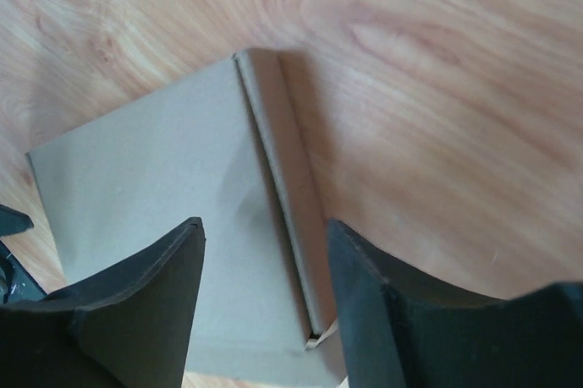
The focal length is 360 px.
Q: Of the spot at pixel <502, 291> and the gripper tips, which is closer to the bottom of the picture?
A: The spot at pixel <502, 291>.
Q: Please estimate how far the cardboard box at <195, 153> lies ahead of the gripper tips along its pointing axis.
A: 1.6 inches.
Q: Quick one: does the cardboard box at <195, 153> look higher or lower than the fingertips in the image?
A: Higher.
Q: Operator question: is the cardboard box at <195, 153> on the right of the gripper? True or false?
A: False.
